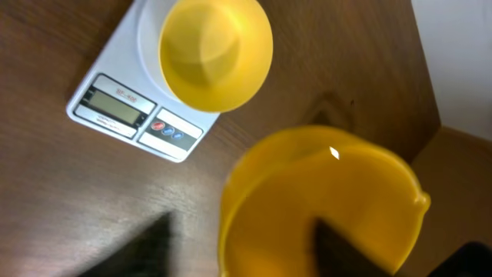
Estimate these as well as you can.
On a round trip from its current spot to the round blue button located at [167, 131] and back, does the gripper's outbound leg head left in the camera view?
Yes.

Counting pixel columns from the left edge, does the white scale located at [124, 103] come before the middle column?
Yes.

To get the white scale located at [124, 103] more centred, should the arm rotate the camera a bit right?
No.

